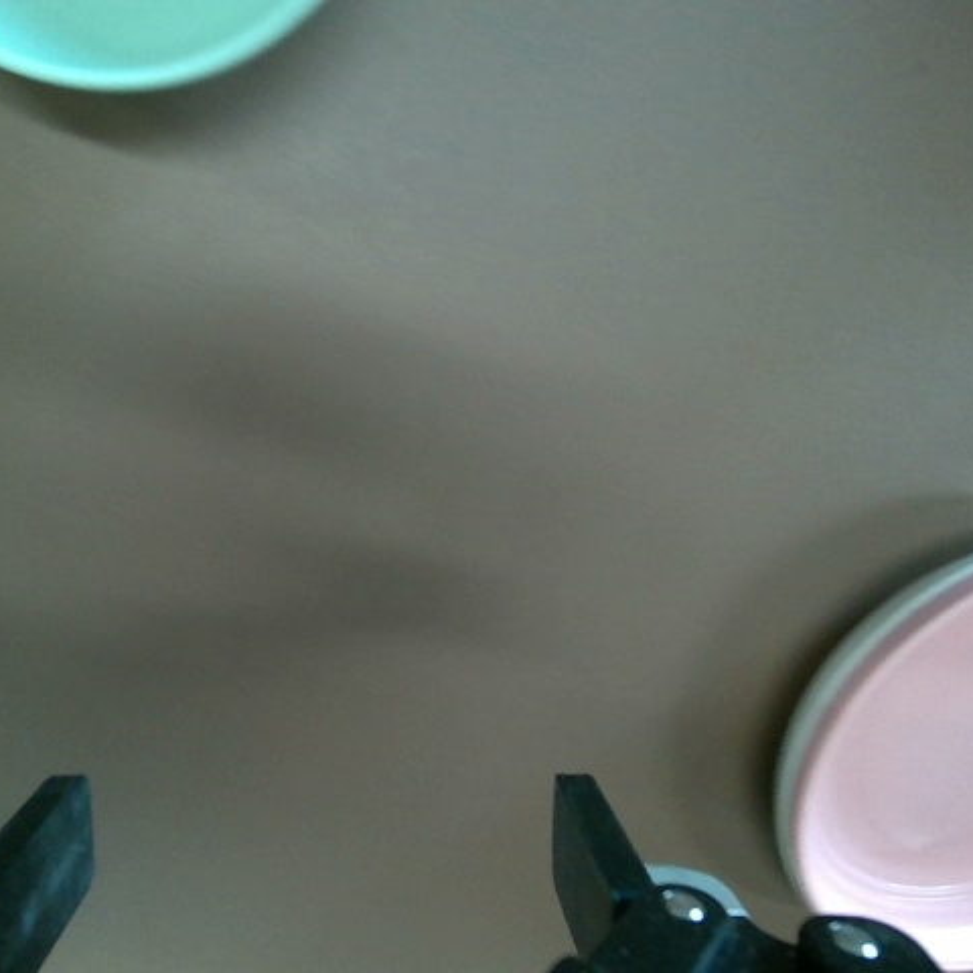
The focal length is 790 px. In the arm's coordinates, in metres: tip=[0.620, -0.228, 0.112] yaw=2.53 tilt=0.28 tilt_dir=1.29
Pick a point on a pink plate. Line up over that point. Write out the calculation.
Pink plate: pixel (896, 779)
Where the gripper would land: (310, 558)
Offset right in the picture ≈ 0.230 m
Offset up in the picture ≈ -0.105 m
Picture right, in the arm's axes = (cos(yaw), sin(yaw)) = (cos(2.53), sin(2.53)) = (-0.819, 0.574)
Picture up, in the arm's axes = (-sin(yaw), cos(yaw)) = (-0.574, -0.819)
Move = offset right × picture right + offset up × picture up = 0.230 × (-0.819, 0.574) + (-0.105) × (-0.574, -0.819) = (-0.128, 0.218) m
New position = tip + move = (0.620, -0.228) + (-0.128, 0.218) = (0.492, -0.010) m
Distance to move = √((-0.128)² + 0.218²) = 0.253 m
Lined up before moving (within 0.02 m)? 0.253 ≥ 0.02, so no
